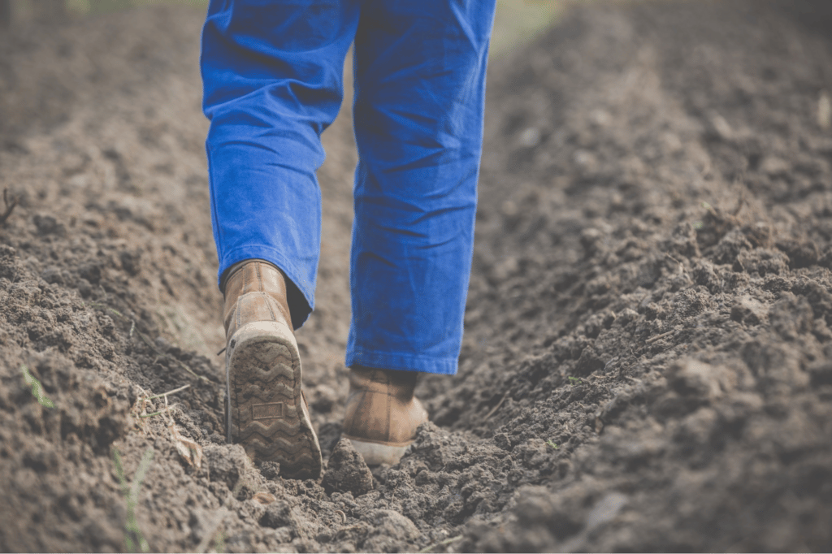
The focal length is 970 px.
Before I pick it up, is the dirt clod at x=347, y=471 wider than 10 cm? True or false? false
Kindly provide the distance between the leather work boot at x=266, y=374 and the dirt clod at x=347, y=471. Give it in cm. 19.8 cm
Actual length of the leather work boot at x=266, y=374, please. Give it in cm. 27.5 cm
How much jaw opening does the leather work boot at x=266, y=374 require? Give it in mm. 94 mm
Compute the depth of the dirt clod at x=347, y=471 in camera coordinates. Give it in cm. 129.8 cm
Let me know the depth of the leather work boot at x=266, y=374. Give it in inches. 47.0 in
